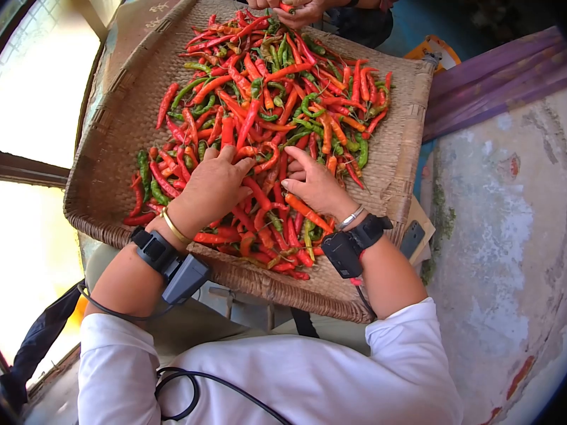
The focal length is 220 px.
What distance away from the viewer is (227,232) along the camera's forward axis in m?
0.357

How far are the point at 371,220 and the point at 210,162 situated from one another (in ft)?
0.767

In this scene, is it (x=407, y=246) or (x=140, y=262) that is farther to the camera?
(x=407, y=246)

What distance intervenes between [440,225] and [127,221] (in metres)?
0.951

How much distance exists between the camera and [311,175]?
310 millimetres

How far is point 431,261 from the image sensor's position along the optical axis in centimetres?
73.0

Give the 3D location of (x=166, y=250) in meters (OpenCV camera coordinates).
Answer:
(-0.132, 0.044, 0.219)

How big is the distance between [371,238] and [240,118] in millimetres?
271

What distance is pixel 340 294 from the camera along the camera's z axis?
37.7cm

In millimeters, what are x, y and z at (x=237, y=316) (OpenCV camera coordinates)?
(-154, 361, 679)

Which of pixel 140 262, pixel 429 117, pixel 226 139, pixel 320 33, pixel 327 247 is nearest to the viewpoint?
pixel 140 262

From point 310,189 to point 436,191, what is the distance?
66.3 cm

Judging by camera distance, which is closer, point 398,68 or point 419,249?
point 398,68

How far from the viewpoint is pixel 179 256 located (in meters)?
0.237

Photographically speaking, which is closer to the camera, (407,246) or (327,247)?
(327,247)

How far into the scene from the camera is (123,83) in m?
0.255

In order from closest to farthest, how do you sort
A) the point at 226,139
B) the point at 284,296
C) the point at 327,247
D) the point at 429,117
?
the point at 327,247 < the point at 284,296 < the point at 226,139 < the point at 429,117

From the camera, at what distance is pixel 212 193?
25.5 cm

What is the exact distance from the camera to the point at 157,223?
22.5cm

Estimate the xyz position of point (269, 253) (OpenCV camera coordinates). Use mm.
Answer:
(-24, 73, 386)

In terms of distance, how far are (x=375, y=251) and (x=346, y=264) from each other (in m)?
0.049

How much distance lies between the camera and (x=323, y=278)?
0.404m

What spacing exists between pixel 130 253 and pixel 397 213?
0.403m
